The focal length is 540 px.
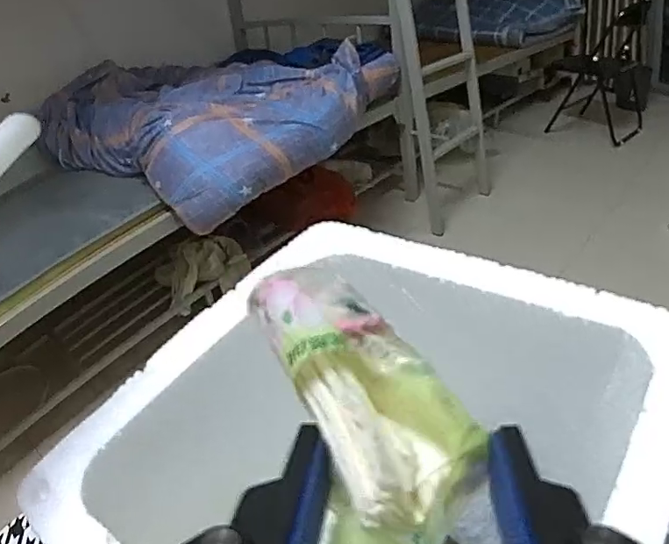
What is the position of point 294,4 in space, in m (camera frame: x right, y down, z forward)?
(-0.246, -1.392, 2.568)

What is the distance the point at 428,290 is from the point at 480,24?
3001 millimetres

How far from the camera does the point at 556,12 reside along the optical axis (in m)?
2.78

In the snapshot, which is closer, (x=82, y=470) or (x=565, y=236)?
(x=82, y=470)

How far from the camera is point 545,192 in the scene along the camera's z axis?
2102 mm

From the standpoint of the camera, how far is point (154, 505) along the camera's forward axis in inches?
6.69

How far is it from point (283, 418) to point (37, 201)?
1749 millimetres

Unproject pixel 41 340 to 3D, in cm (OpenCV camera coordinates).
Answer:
(-100.3, 21.2, 162.5)

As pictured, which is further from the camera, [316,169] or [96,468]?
[316,169]

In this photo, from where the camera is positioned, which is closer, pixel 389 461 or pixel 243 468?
pixel 389 461

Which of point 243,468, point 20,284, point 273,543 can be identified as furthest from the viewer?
point 20,284

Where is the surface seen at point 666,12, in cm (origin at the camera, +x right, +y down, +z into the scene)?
(214.2, -179.8, 279.1)

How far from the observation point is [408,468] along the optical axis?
0.311ft

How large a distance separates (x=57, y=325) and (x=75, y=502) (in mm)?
1777

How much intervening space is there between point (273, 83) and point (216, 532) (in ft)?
5.22

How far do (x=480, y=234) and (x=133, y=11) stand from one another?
5.631ft

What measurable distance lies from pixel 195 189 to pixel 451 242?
98.9 centimetres

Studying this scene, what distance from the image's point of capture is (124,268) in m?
1.87

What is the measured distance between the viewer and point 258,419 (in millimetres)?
211

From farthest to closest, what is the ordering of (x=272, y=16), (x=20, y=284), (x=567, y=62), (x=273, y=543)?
(x=567, y=62) → (x=272, y=16) → (x=20, y=284) → (x=273, y=543)

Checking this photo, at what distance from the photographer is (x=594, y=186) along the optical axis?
2.10m

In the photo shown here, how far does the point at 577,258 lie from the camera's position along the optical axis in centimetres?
170.8

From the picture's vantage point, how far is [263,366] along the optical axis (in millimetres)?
209
